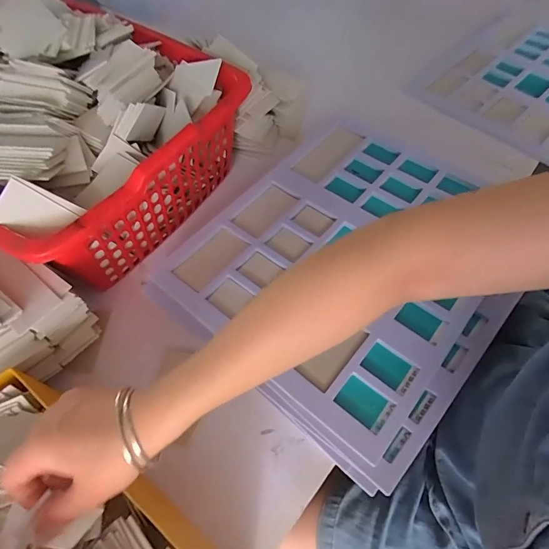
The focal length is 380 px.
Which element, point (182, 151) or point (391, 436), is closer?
point (391, 436)

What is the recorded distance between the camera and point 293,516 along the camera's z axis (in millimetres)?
413

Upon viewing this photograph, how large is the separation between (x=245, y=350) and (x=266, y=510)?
25.0 centimetres

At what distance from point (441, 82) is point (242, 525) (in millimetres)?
816

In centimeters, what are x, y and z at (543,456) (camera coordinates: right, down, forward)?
(18.0, 12.1, 25.5)

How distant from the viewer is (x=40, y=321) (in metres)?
0.425

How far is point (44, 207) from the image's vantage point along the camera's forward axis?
0.420 meters

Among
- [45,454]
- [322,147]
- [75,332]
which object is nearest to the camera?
[45,454]

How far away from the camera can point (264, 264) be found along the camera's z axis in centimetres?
50.9

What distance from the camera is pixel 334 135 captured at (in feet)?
2.089

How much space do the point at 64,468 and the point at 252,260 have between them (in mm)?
315

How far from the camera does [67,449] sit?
26.0cm

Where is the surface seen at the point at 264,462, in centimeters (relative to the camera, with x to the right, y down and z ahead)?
(-1.1, 21.7, 44.1)

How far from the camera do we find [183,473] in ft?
1.389

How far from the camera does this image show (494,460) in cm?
32.5

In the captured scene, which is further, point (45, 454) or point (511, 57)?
point (511, 57)

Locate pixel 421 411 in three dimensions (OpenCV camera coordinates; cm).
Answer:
(16.1, 15.0, 41.7)

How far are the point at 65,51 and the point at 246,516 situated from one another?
0.623 meters

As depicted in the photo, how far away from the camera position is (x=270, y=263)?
50.9cm

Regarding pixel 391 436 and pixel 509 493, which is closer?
pixel 509 493

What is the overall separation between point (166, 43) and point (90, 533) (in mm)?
638

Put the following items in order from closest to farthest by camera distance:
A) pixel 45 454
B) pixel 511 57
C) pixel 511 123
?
pixel 45 454
pixel 511 123
pixel 511 57

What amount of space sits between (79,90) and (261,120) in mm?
278
